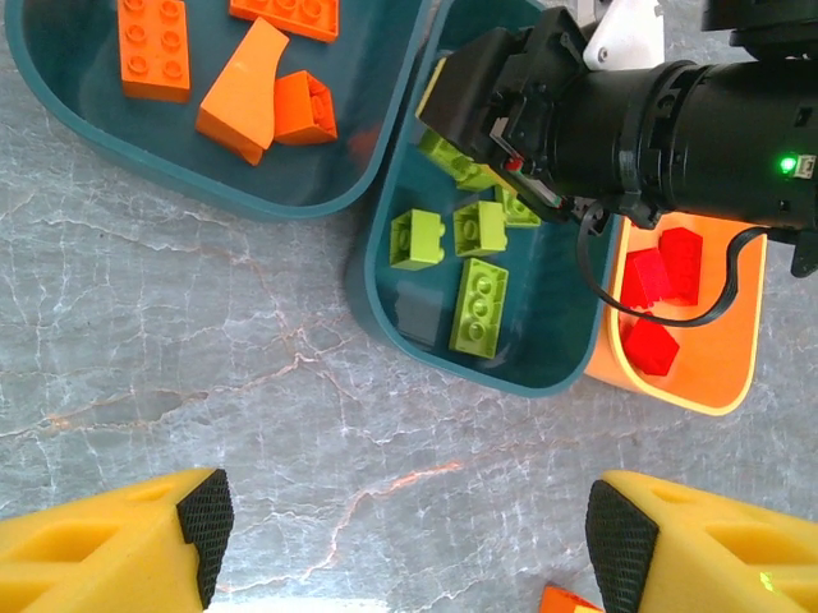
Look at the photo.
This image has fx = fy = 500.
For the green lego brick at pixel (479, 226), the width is 36 millimetres.
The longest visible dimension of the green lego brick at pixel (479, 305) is 64 millimetres.
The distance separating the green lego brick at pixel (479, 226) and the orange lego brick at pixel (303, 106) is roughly 130 millimetres.
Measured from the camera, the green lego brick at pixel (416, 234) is 302 millimetres away.
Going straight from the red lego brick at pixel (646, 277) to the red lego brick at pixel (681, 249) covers 71 millimetres.
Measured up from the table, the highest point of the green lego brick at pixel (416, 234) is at 35 millimetres.
